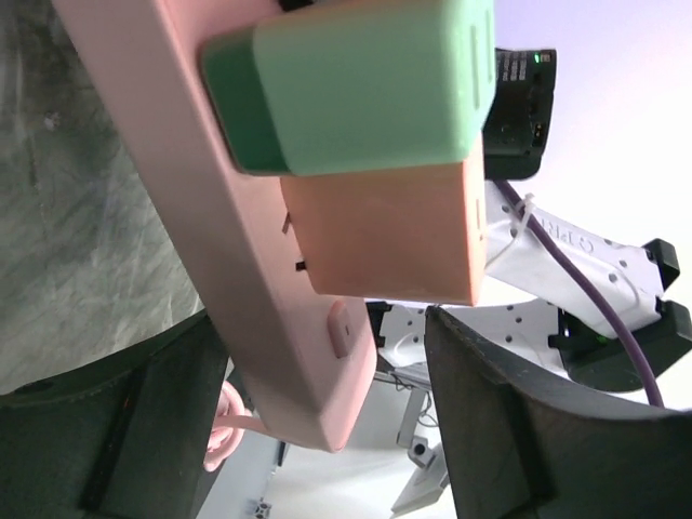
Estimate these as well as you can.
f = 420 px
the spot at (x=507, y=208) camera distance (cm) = 31
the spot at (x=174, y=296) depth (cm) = 25
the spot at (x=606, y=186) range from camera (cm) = 69
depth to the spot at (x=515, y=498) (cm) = 7
